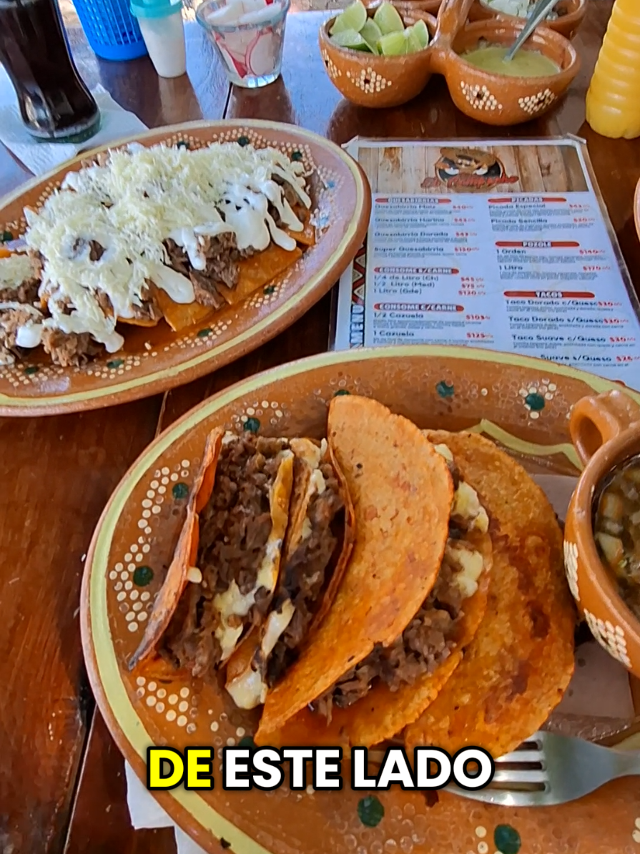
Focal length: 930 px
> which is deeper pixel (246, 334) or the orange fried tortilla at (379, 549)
pixel (246, 334)
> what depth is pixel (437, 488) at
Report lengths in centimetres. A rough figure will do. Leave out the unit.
37
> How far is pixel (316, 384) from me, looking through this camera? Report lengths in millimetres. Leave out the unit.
445
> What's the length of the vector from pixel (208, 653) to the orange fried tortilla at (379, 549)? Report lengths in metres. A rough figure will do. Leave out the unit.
0.08
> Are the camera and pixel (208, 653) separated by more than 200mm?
Yes.
